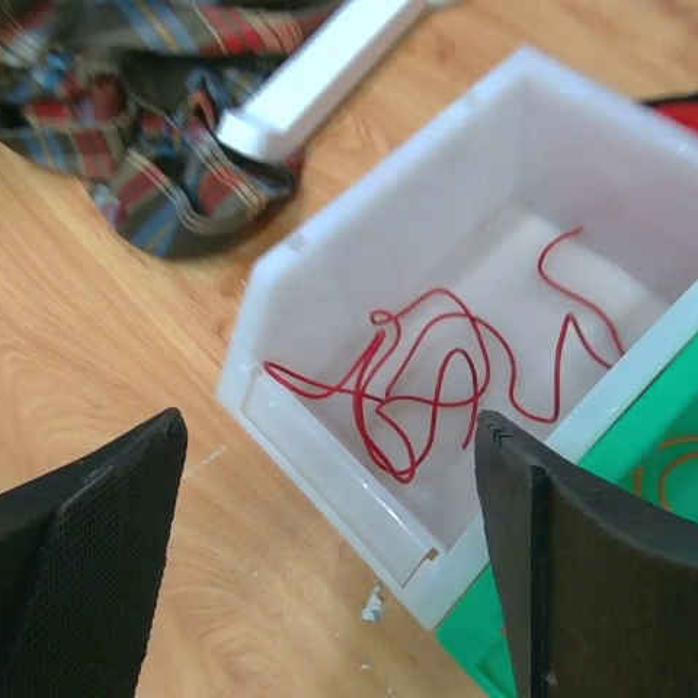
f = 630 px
Query: Are the gripper fingertips closer than 37 cm to the white bin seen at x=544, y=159? Answer yes or no.
Result: Yes.
Query: Euclidean distance, fingertips → the plaid cloth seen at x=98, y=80?
Result: About 27.3 cm.
